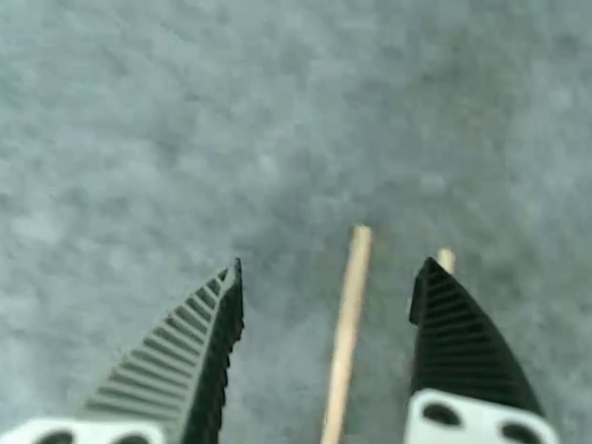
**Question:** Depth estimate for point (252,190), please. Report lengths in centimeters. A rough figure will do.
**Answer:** Roughly 12 cm from the viewpoint.

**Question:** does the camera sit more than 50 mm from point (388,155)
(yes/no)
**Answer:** yes

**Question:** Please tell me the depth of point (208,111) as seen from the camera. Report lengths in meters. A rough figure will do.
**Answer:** About 0.11 m from the camera.

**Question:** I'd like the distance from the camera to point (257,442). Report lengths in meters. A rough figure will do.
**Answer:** Close to 0.15 m.

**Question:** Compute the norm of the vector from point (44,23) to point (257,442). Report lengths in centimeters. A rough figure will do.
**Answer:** Just about 14 cm.

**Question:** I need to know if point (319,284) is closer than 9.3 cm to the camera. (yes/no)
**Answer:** no

